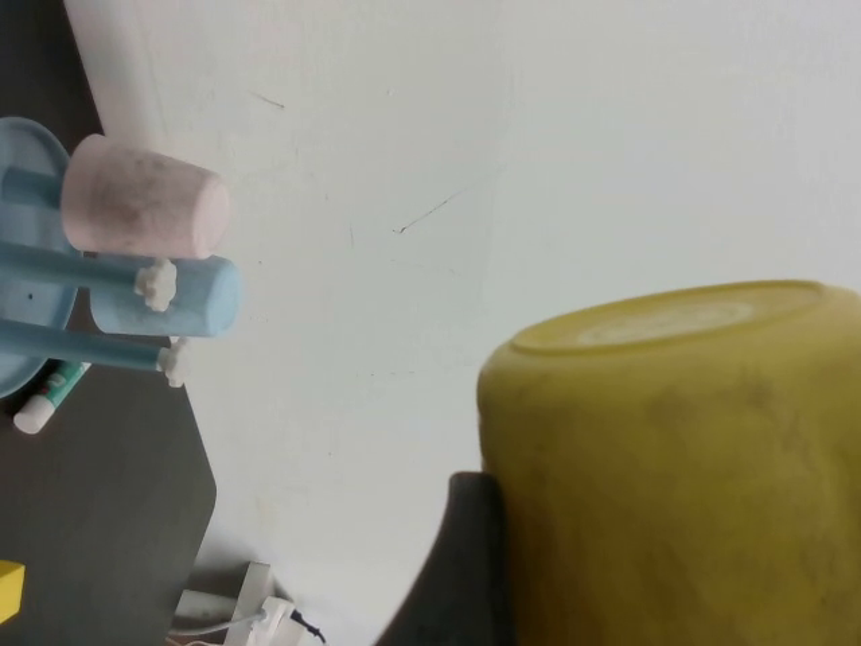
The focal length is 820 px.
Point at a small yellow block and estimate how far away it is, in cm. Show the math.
Location: (10, 571)
Edge pixels: (12, 563), (12, 615)
Size in pixels = 615 - 563 = 52 px
Physical size ≈ 3.3 cm
Depth = focal length * physical size / size in pixels = 820 * 3.3 / 52 = 52.0 cm
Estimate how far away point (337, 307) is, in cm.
76.5
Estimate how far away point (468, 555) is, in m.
0.089
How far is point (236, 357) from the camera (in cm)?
84.2
